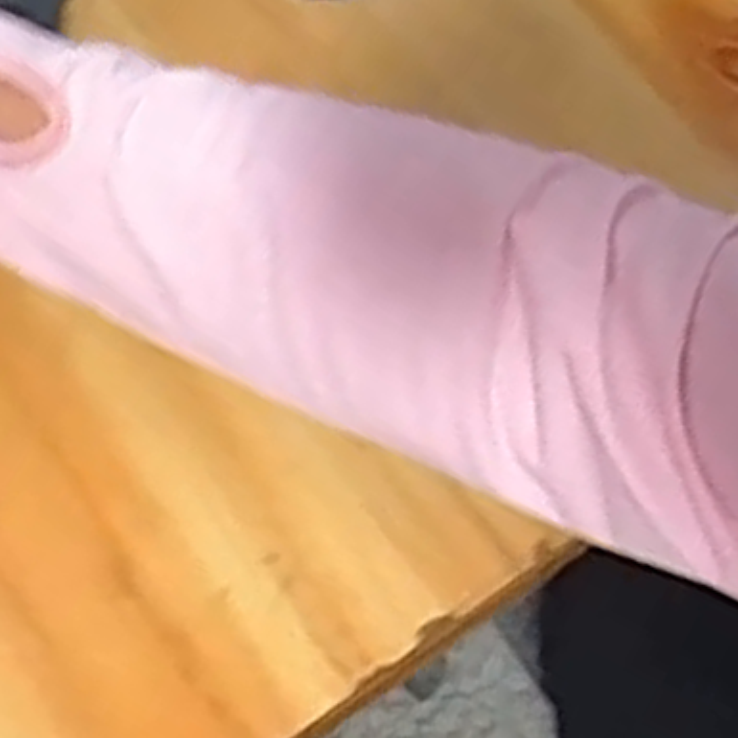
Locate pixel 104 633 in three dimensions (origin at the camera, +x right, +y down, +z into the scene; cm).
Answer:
(-7.8, 7.8, 43.0)

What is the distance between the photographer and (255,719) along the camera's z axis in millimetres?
418

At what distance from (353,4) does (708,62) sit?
0.14 m

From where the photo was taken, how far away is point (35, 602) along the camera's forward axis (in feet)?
1.42

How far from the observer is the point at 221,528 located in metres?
0.45

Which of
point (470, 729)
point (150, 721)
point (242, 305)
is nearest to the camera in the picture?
point (242, 305)

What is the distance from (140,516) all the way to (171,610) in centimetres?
3.2

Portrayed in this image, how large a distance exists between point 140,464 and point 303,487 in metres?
0.05

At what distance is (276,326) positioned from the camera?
36.1 cm

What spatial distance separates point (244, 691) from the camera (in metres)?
0.42

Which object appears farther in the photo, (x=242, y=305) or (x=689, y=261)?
(x=242, y=305)

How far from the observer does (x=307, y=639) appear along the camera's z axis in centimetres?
43.1

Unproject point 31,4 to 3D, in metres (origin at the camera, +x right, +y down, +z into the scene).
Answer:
(-0.127, -0.137, 0.534)

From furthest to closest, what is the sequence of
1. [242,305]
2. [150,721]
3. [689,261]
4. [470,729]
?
1. [470,729]
2. [150,721]
3. [242,305]
4. [689,261]

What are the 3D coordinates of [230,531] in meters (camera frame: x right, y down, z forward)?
(-0.042, 0.050, 0.445)

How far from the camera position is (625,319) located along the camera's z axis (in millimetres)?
322

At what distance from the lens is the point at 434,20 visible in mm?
546

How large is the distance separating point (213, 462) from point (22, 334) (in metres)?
0.08

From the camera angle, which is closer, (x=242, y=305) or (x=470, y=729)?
(x=242, y=305)

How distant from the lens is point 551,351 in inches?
12.99

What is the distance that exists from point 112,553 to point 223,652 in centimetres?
4.7

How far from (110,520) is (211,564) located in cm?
3.5

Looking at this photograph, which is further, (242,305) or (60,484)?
(60,484)
